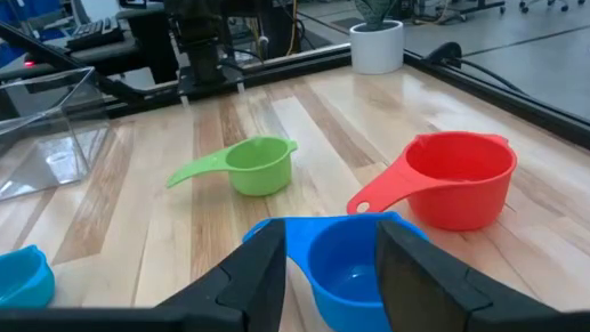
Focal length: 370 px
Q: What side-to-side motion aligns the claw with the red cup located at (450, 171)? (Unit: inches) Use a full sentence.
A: Lining my fingers up with the red cup located at (450, 171) takes a sideways move of 4.8 inches right.
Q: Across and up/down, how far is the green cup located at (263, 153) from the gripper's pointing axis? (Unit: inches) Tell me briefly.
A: The gripper should go 1.9 inches left and 2.5 inches down.
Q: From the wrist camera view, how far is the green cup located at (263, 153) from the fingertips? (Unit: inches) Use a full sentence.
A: Measured at the fingertips, my distance to the green cup located at (263, 153) is 11.4 inches.
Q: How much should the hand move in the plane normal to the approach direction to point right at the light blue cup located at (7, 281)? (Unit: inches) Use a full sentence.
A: In the wrist camera view, aligning the jaws with the light blue cup located at (7, 281) takes a move of 9.8 inches left and 5.2 inches down.
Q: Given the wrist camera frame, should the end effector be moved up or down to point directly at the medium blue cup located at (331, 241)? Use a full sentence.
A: In the wrist camera frame, the gripper points at the medium blue cup located at (331, 241) by going down.
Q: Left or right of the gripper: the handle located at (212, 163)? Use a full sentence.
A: Measured against the claw, the handle located at (212, 163) lies left.
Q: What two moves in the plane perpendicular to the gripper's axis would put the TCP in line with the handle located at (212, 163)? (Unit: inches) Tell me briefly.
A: The gripper should go 3.8 inches left and 2.6 inches down.
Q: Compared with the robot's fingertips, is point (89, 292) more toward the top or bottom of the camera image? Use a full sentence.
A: Point (89, 292) is nearer the bottom of the camera image than the robot's fingertips.
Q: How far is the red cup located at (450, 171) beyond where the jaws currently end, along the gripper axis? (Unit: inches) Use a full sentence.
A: In the pointing direction, the distance still to close between the jaws and the red cup located at (450, 171) is 8.1 inches.
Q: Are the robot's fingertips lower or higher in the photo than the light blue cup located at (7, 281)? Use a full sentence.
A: In the photo, the robot's fingertips appear higher than the light blue cup located at (7, 281).
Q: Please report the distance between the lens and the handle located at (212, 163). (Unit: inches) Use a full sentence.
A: In camera coordinates, the handle located at (212, 163) has a depth of 14.6 inches.
